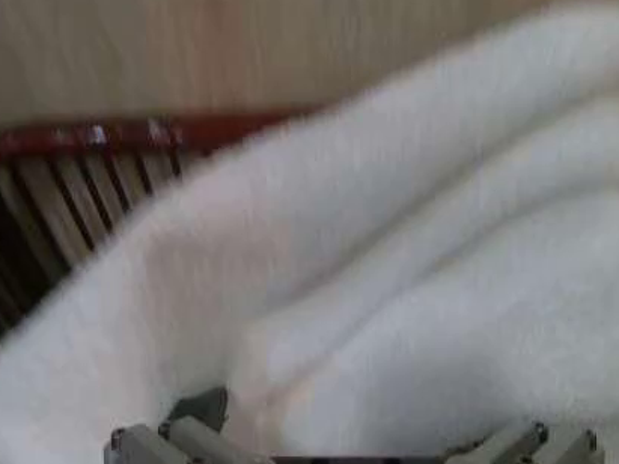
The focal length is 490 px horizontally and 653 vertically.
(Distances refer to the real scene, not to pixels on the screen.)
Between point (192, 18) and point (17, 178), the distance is 5.3 in.
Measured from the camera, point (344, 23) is 9.5 in away.
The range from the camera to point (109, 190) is 11.6 in.
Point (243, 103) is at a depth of 10.6 in.
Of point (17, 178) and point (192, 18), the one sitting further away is point (17, 178).
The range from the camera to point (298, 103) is 10.5 in.
